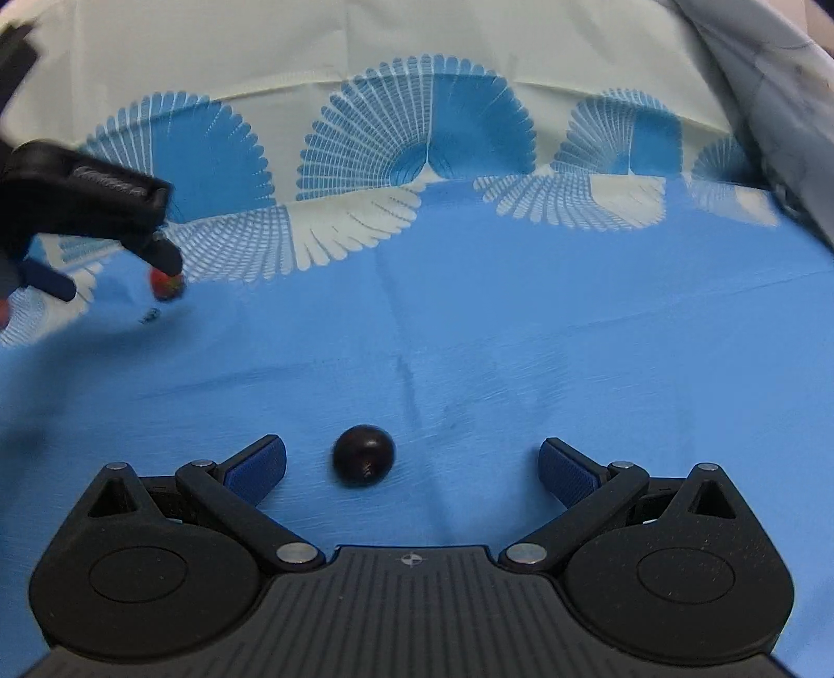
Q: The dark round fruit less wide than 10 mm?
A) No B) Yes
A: A
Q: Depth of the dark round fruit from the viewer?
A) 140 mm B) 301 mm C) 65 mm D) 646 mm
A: A
